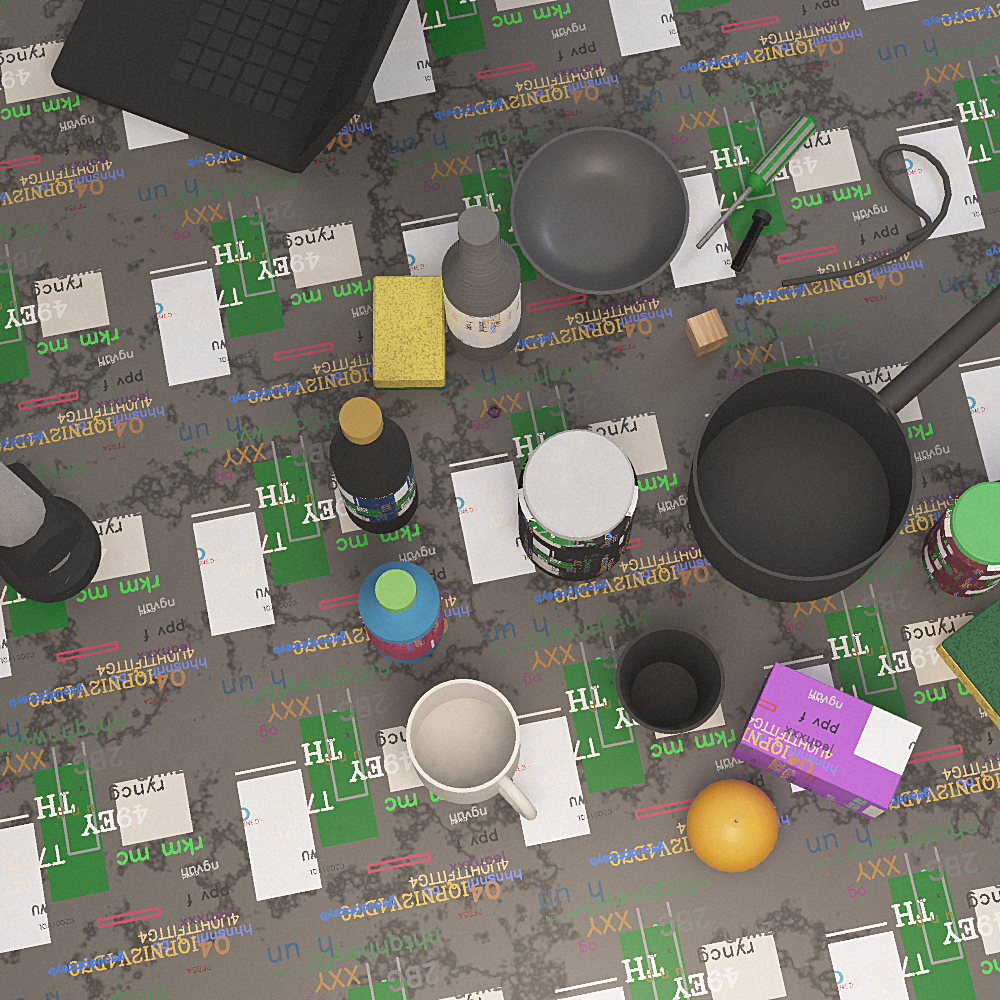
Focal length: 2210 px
- distance the bottle located at (373, 468) to the spot at (890, 258): 49cm
- distance the pot located at (812, 471) to the cube located at (706, 332): 14cm
- distance the spot at (798, 778) to the spot at (768, 755): 5cm
- distance the spot at (395, 23) to the spot at (922, 516): 57cm
- distance the spot at (673, 197) to the spot at (102, 235): 47cm
- the bottle located at (373, 468) depth from viewpoint: 161cm
